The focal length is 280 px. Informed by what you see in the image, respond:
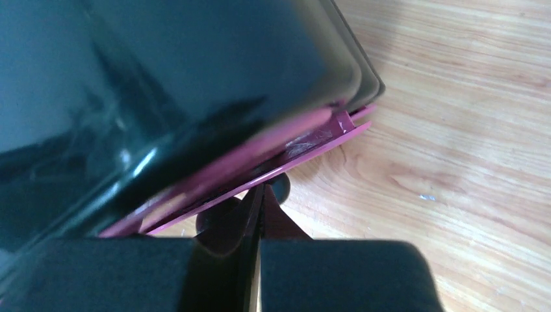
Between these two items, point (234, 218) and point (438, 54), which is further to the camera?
point (438, 54)

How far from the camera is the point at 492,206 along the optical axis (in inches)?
7.04

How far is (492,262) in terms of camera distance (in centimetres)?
18.5

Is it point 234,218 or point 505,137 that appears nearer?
point 234,218

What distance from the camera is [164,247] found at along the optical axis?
0.033 meters

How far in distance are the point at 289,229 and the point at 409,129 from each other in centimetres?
14.1

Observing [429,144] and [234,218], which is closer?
[234,218]

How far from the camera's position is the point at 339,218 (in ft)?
0.730

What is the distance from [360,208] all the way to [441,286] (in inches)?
3.07

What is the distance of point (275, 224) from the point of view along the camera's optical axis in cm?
9.1

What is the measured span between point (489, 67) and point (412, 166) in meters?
0.074

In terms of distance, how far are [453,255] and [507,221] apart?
40mm

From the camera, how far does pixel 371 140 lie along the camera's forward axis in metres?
0.202

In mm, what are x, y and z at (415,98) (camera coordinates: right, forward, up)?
(95, 185, 37)

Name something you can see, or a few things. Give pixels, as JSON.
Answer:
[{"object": "black knob", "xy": [281, 187]}, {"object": "pink drawer", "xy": [292, 146]}]

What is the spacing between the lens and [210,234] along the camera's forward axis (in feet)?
0.267

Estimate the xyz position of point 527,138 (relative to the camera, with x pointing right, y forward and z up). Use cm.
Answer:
(15.2, 16.5, 0.9)

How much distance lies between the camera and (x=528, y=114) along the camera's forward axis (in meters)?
0.163
